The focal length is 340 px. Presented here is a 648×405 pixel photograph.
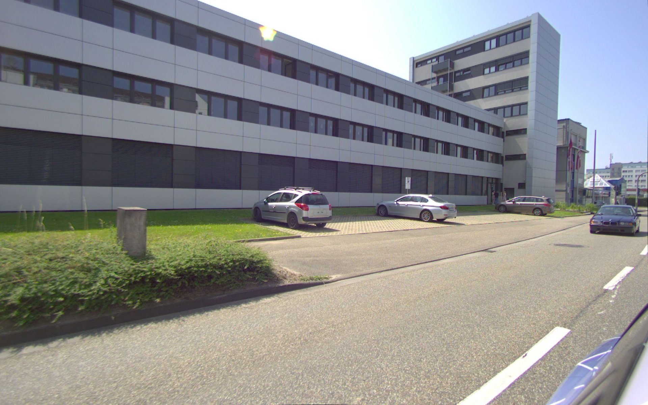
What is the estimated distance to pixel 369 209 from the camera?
22740mm

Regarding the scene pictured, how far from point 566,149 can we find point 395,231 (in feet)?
176

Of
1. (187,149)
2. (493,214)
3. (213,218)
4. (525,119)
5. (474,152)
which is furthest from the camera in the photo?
(525,119)

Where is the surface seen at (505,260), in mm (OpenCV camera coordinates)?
(4659, 1505, 8422)

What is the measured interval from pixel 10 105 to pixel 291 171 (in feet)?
46.5

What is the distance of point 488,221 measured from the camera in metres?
19.7

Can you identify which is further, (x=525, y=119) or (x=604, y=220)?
(x=525, y=119)

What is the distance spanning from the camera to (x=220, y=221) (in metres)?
13.4

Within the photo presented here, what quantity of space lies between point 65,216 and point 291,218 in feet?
28.4

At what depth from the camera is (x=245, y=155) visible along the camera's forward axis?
20469 millimetres

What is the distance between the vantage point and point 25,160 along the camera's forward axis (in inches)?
558

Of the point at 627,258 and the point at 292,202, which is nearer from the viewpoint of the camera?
the point at 627,258

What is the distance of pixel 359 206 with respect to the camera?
88.5ft

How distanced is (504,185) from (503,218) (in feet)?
90.0

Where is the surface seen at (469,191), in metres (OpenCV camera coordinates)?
(16.97, -0.81, 37.98)

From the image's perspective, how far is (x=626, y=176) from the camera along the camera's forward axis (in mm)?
79985

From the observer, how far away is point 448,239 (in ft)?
39.1

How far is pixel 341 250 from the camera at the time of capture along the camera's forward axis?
9.02 m

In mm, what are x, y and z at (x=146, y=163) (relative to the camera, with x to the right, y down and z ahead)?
(-8819, -1709, 17052)

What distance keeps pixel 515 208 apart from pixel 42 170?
32.9m

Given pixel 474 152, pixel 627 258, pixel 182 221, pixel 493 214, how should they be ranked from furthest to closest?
1. pixel 474 152
2. pixel 493 214
3. pixel 182 221
4. pixel 627 258

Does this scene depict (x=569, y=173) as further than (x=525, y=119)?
Yes

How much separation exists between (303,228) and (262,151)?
29.9 ft
